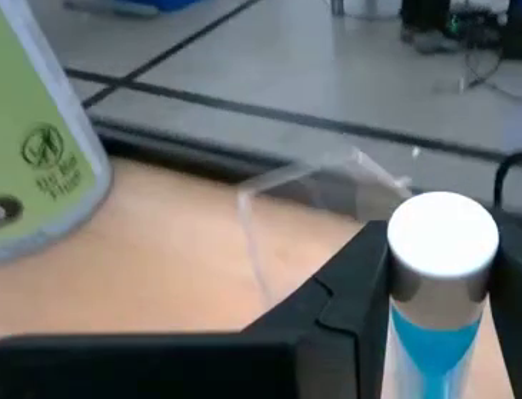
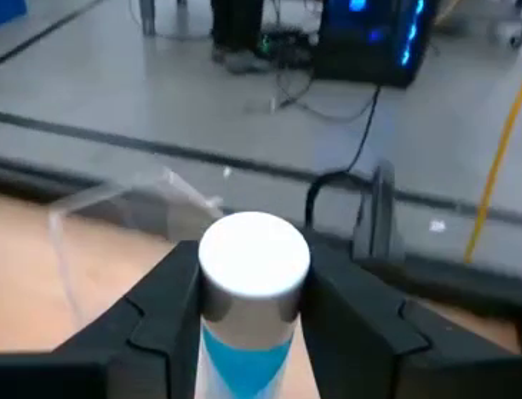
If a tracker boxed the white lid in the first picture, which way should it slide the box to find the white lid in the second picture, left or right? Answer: Left.
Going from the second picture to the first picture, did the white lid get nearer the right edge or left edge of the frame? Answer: Right edge.
